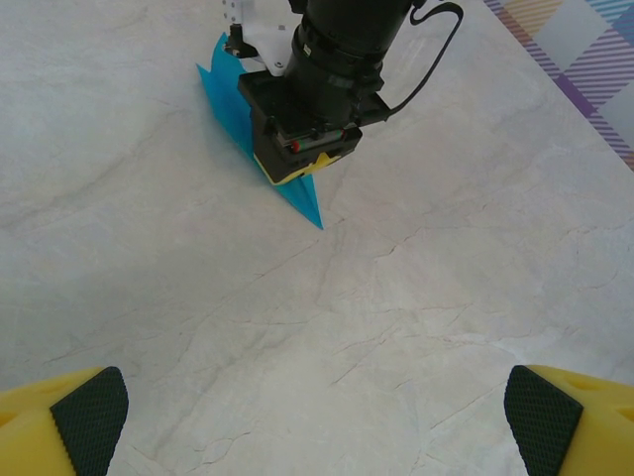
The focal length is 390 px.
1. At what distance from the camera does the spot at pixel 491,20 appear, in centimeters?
It's about 64.8 centimeters away.
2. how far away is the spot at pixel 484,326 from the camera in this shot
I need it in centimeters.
I'd say 35.2 centimeters.
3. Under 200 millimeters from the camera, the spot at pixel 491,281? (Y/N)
N
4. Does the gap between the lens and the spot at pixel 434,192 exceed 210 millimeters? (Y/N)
Y
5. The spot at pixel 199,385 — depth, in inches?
It's roughly 10.3 inches from the lens.
